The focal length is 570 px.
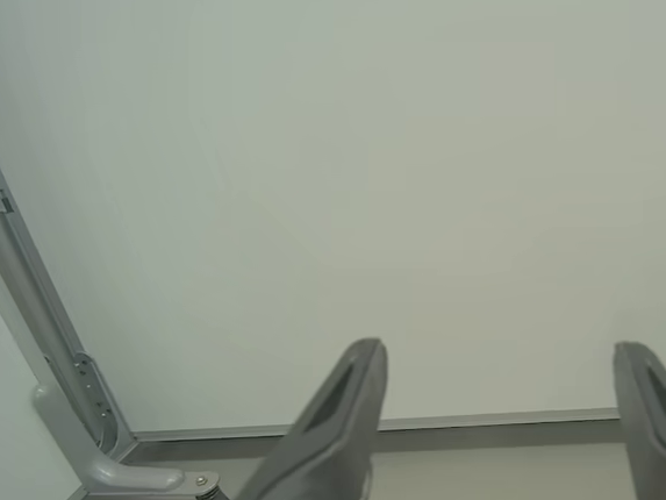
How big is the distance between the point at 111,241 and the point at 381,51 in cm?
47.9

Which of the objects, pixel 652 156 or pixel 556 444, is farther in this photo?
pixel 556 444

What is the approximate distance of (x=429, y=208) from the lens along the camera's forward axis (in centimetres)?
73.5

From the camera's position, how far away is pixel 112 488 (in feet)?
2.96

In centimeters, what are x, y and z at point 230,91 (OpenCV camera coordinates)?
(-11.9, -19.2, 77.3)

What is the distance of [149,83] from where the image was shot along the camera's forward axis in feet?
2.65

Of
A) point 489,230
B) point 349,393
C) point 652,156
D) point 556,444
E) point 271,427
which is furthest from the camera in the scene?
point 271,427

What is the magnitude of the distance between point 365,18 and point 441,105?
12.7cm

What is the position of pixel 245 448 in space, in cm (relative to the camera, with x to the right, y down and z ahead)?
(-14.6, 34.0, 100.8)

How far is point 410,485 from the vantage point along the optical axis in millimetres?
822

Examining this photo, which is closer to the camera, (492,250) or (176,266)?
(492,250)

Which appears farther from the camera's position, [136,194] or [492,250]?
[136,194]

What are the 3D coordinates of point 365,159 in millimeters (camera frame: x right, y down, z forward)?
(43, -112, 742)

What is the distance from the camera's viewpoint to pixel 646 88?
60.1 centimetres

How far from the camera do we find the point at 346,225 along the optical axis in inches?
30.74

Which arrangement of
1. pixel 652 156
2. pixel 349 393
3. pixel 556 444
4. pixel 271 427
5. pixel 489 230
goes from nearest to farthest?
pixel 349 393
pixel 652 156
pixel 489 230
pixel 556 444
pixel 271 427

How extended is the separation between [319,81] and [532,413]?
1.758ft

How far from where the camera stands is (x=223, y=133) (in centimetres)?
79.6

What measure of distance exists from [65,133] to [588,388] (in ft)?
2.60

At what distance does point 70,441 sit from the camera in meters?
0.90

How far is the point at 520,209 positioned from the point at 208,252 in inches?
17.29

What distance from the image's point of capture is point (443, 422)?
838 mm

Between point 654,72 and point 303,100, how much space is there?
16.33 inches
